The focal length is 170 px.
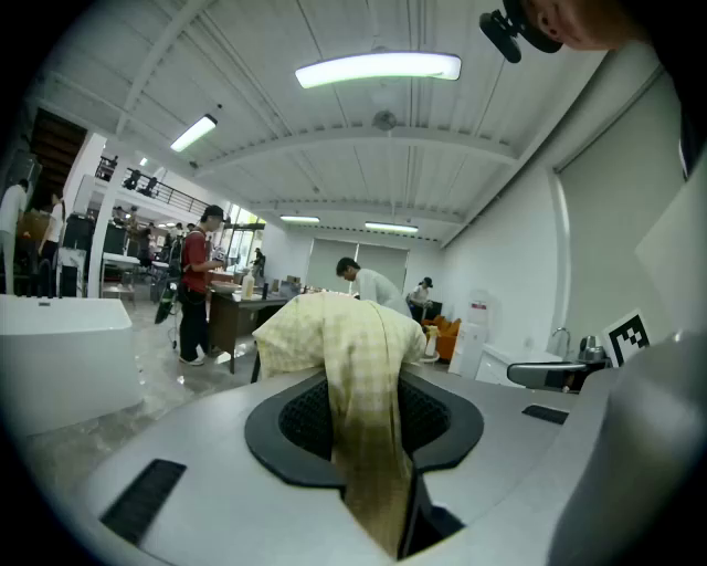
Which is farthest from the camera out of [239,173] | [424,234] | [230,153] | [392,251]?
[392,251]

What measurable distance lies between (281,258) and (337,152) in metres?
4.192

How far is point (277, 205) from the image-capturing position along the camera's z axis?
3862mm

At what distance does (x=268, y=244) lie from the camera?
5527 mm

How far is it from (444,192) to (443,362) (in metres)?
2.844

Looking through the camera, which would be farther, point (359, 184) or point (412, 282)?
point (412, 282)

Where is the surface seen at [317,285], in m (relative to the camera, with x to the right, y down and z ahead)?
(-1.284, 0.096, 5.245)

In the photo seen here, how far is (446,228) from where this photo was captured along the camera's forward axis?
3703mm

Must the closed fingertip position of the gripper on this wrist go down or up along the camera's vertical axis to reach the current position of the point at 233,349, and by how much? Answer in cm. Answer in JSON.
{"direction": "down", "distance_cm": 58.2}

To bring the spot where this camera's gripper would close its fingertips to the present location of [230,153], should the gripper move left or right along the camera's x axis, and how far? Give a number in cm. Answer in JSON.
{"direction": "left", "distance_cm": 213.2}

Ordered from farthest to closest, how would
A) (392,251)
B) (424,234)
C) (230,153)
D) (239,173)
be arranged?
(392,251)
(424,234)
(239,173)
(230,153)

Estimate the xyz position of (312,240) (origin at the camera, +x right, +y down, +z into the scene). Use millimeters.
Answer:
(-1464, -1356, 5161)

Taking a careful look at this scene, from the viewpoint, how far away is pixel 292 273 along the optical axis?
521.9 centimetres

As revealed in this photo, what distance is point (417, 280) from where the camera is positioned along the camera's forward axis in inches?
187.14

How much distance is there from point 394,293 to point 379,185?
212.4 cm

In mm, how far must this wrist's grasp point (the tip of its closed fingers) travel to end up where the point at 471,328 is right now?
2293

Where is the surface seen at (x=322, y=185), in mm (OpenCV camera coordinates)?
(-691, -1885, 2924)

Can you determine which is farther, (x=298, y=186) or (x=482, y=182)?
(x=298, y=186)

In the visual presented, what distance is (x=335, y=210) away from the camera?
353.6 centimetres

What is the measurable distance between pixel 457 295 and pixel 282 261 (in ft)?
17.027

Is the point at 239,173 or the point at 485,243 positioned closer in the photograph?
the point at 485,243

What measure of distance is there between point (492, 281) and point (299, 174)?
3561mm

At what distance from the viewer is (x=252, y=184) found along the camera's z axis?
302.5cm

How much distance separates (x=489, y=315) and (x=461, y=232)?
2320 millimetres

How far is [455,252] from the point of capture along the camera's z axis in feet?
11.998

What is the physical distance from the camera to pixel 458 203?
2585 millimetres

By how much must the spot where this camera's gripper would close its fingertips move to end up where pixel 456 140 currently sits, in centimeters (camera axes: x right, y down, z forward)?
(99.2, -149.0, 113.0)
